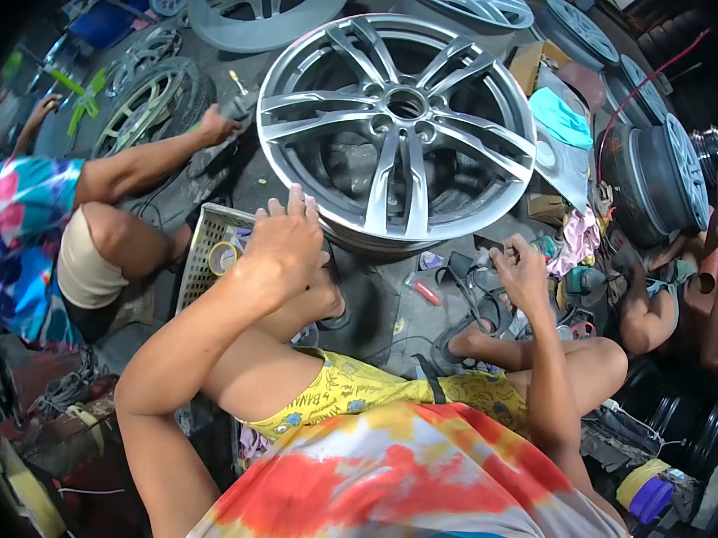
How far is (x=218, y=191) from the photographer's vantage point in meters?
0.766

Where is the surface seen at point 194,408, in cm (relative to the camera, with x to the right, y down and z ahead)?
(-32.7, 26.7, 41.8)

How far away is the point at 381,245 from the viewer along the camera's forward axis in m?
0.629

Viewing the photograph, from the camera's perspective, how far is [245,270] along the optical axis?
0.708ft

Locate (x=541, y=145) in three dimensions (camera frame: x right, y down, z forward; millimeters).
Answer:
(490, -342, 572)

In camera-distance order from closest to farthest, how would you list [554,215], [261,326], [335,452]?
[335,452] < [261,326] < [554,215]

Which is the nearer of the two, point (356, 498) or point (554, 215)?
point (356, 498)

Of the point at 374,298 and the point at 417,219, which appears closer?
the point at 417,219

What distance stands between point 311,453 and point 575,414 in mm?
368

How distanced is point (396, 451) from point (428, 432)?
0.195ft

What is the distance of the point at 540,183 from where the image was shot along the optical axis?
65.4 centimetres

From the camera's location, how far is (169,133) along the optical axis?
1.882ft

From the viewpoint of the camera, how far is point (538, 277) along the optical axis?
0.349 meters

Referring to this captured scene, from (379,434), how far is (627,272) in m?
1.116

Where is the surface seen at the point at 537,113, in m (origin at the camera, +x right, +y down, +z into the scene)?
(0.508, -0.460, 0.579)

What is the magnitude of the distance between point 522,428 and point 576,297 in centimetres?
64.2

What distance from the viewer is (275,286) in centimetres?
22.5

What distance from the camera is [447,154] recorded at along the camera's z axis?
2.433 feet

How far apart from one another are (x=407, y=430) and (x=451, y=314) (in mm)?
526

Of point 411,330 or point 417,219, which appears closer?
point 417,219

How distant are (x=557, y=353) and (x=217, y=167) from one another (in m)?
0.966

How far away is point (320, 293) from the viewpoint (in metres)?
0.593

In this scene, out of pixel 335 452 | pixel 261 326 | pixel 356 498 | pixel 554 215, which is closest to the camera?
pixel 356 498
